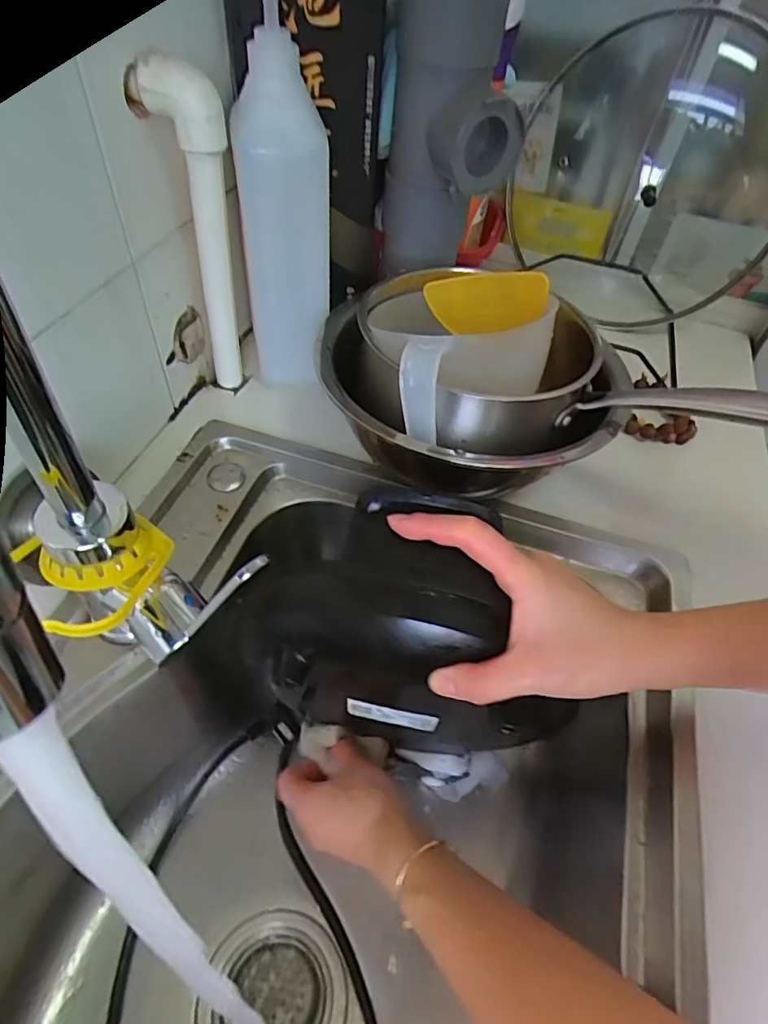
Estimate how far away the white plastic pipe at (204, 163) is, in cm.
45.4
